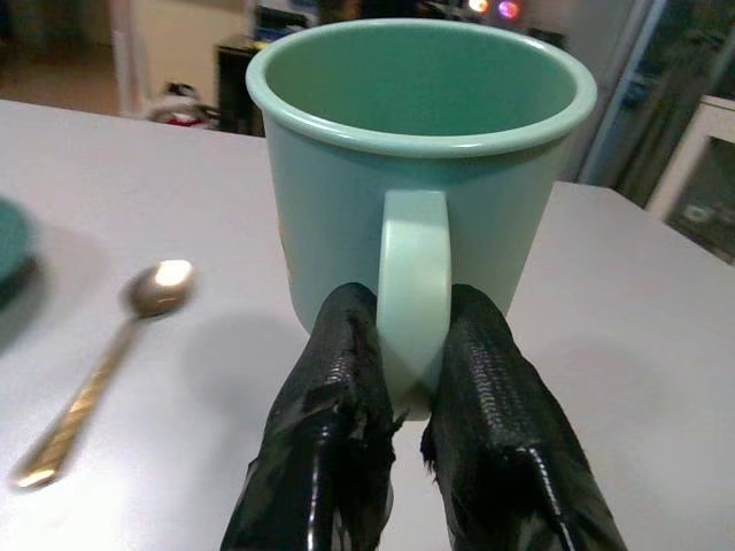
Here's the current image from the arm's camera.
In this picture, how far from the camera is pixel (340, 131)? Give it in cm. Roughly is fine. Leave out the unit.

9

Which is closer: pixel (395, 403), pixel (470, 96)?

pixel (395, 403)

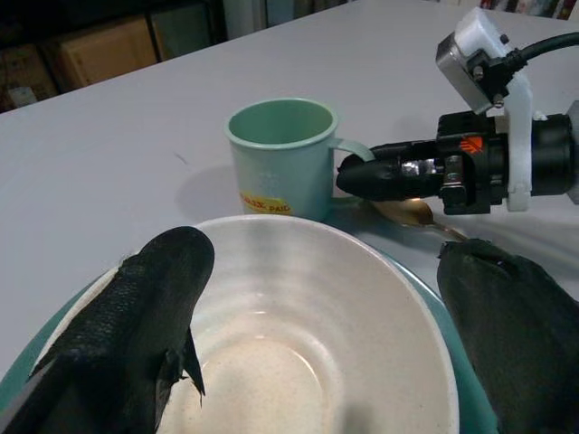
In this picture, how far from the camera is pixel (385, 386)? Give it in cm. Roughly is fine. Leave out the unit.

17

Which is closer: pixel (151, 297), pixel (520, 54)?

pixel (151, 297)

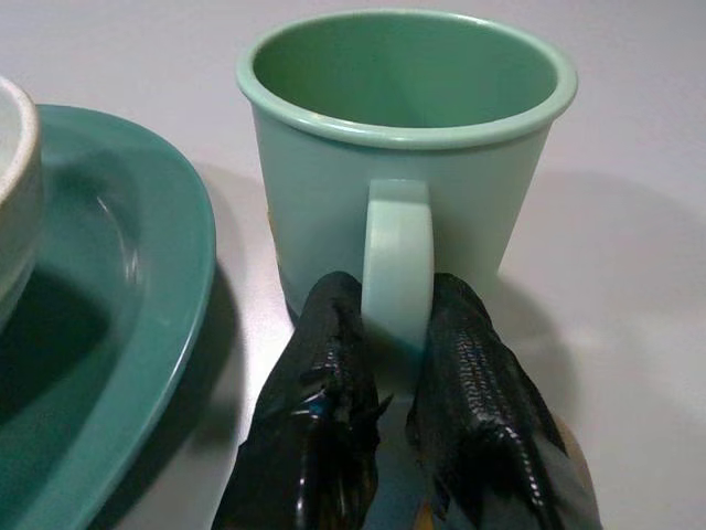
In this picture, how far from the camera is pixel (120, 447)? Give it in cm. Roughly is fine. Leave out the unit.

10

Which is closer: pixel (511, 46), pixel (442, 340)?

pixel (442, 340)

